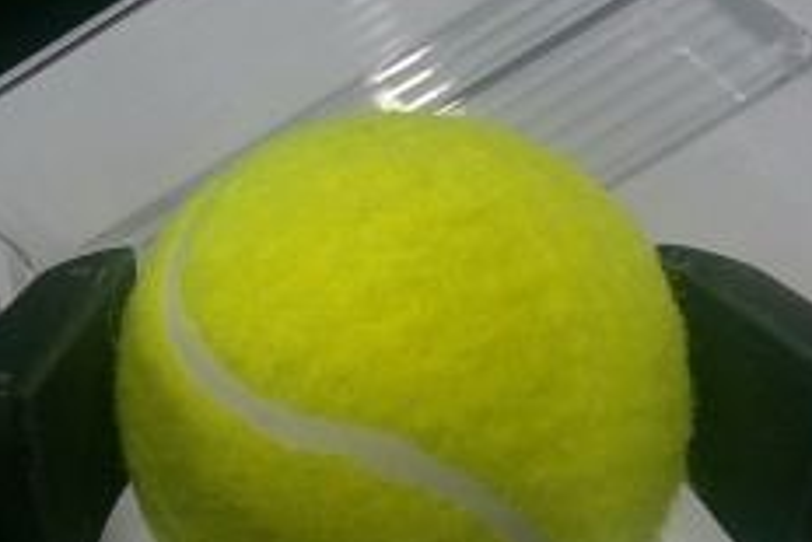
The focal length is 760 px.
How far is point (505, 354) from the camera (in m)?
0.071
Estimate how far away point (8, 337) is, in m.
0.079
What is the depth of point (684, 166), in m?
0.230
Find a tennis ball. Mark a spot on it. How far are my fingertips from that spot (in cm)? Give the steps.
Where the fingertips would meet: at (397, 372), depth ≈ 11.2 cm
Tennis ball: at (404, 375), depth ≈ 7.0 cm
Ahead = object depth − fingertip depth = 7.0 − 11.2 = -4.2 cm
Right of the fingertips ≈ -0.3 cm
Down from the fingertips ≈ -0.3 cm
Straight-line distance = √(ahead² + right² + down²) = √((-4.2)² + (-0.3)² + (-0.3)²) = 4.2 cm
